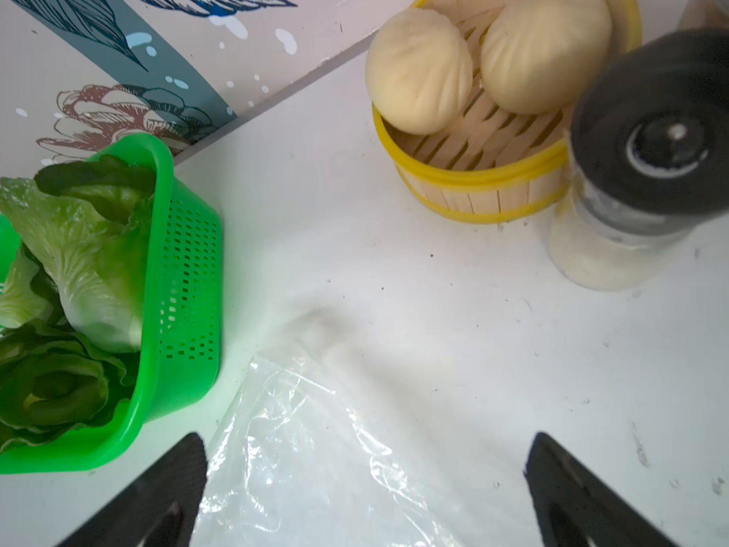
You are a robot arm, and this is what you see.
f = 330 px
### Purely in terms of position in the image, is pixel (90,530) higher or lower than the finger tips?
Pixel (90,530) is lower in the image.

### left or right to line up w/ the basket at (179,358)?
Left, no doubt.

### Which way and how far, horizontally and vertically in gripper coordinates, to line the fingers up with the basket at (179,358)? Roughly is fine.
Shift 6 inches left and 4 inches down.

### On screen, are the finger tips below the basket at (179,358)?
Yes.

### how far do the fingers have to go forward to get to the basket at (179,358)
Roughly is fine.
Roughly 6 inches ahead of the tips.

